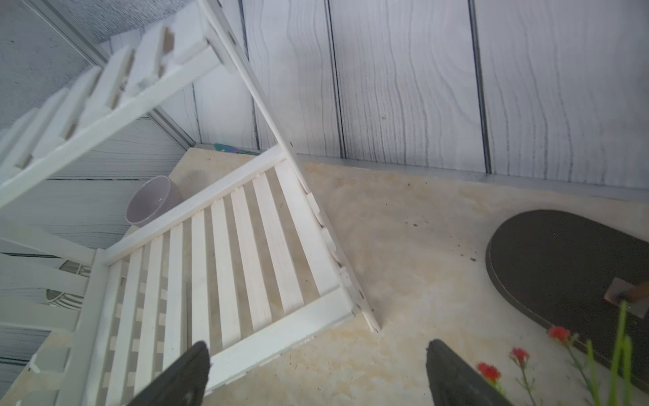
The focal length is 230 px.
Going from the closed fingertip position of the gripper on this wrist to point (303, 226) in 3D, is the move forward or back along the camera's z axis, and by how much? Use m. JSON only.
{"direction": "forward", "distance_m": 0.117}

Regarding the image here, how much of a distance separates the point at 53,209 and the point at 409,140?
712 mm

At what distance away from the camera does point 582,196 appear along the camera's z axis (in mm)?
271

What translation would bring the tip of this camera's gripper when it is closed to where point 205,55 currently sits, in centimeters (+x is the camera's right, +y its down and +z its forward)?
(-6.1, -12.8, 2.4)

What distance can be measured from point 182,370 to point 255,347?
0.343 feet

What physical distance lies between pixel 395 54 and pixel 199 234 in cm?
30.7

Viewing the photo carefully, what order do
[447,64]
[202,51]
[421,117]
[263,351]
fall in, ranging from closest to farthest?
[202,51] → [263,351] → [447,64] → [421,117]

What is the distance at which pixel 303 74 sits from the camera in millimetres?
352

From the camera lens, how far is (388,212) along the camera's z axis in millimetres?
344

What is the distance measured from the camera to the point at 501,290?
0.243 m

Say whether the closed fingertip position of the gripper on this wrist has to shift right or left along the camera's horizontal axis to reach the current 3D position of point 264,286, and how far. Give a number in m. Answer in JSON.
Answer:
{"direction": "left", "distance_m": 0.049}

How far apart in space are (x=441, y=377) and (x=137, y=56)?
228mm

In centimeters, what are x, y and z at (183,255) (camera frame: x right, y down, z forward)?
(-15.6, 4.4, 26.1)

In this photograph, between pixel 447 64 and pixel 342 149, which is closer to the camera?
pixel 447 64

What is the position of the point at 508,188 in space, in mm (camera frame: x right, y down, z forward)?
(251, -32, 303)

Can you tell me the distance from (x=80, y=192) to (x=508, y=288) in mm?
779

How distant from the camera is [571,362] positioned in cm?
21.0

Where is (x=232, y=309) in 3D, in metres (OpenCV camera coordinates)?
(-0.076, 0.076, 0.198)

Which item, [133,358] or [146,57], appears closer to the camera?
[146,57]

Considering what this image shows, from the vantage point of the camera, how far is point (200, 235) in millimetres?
260

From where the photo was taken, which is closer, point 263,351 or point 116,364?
point 263,351

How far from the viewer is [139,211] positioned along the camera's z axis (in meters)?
0.476

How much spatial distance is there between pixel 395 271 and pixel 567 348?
0.541ft

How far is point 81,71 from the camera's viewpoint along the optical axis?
460 millimetres

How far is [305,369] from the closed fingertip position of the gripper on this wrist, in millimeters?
228

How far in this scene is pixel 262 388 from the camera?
289 millimetres

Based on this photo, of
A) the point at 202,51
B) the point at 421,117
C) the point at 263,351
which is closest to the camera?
the point at 202,51
